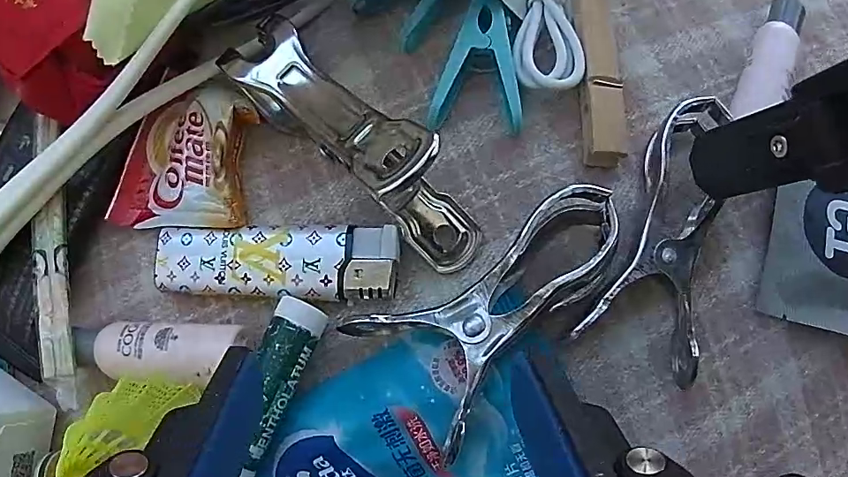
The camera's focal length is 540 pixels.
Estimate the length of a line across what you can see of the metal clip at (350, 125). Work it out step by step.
True size ≈ 8.5 cm
Endpoints: (266, 51), (479, 239)
Size in the image = sqrt((479 - 266)^2 + (239 - 51)^2) = 284 px
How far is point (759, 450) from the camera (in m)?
0.129
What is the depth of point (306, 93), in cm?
14.8
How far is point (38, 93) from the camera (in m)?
0.160
